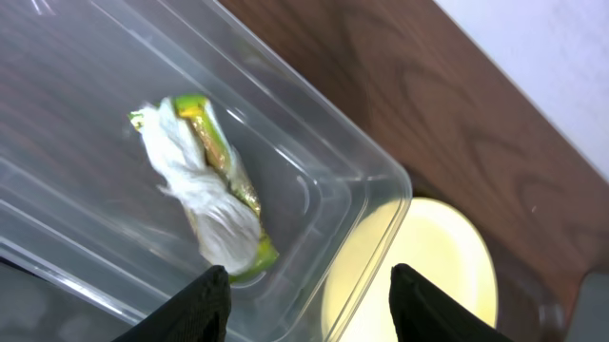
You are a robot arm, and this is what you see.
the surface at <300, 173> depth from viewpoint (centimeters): 25.9
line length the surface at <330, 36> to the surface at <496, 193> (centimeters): 24.7
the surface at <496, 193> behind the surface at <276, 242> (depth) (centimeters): 9.6
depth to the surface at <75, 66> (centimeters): 20.9
